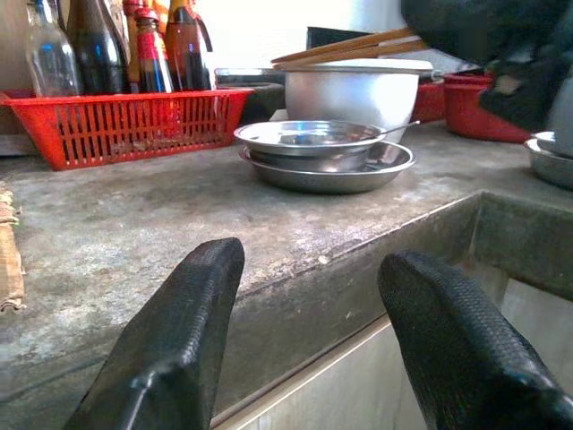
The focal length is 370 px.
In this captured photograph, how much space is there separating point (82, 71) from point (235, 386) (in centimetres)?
41.9

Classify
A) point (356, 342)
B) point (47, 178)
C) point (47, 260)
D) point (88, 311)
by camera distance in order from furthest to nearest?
point (47, 178) > point (356, 342) > point (47, 260) > point (88, 311)

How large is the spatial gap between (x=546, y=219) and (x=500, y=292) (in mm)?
96

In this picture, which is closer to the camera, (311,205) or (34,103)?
(311,205)

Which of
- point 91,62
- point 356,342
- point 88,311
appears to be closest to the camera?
point 88,311

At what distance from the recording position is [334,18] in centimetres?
89.3

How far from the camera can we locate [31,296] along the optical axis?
182mm

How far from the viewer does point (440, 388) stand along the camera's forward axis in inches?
2.67

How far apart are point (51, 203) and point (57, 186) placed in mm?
57

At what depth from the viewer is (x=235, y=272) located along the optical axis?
3.76 inches

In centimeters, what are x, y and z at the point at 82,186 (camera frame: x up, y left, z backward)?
(2.6, 20.7, -36.3)

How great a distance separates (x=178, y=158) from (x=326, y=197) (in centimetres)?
24.2

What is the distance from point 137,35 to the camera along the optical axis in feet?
1.52

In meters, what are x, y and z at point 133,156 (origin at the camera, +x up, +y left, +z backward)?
(0.072, 0.198, -0.465)

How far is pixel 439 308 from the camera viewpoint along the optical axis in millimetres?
71

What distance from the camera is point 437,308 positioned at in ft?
0.23

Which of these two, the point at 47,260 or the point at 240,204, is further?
the point at 240,204

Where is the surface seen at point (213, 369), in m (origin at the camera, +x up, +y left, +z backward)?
(-0.030, 0.014, -0.068)

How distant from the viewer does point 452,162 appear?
0.47 metres

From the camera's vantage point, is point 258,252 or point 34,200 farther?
point 34,200

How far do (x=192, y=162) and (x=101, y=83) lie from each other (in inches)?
5.90

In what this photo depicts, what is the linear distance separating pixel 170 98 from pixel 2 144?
246mm

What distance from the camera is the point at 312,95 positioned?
0.51m
